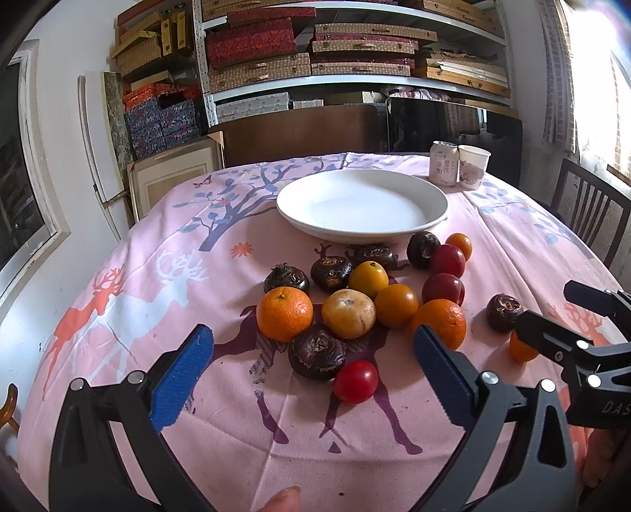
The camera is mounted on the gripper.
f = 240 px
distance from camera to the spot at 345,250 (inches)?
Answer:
11 in
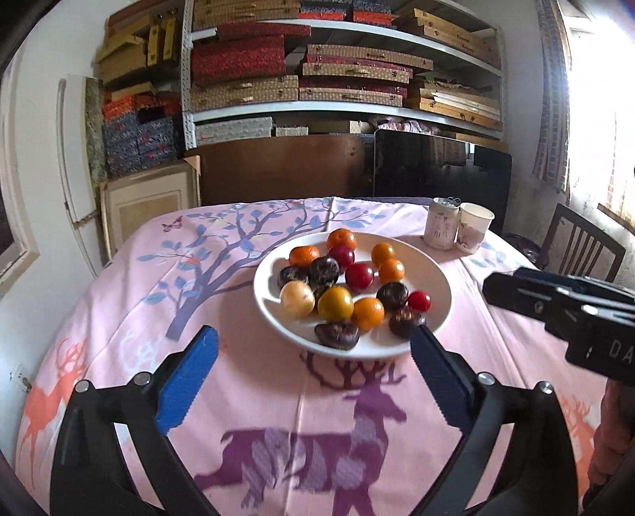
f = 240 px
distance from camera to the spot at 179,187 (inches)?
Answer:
40 in
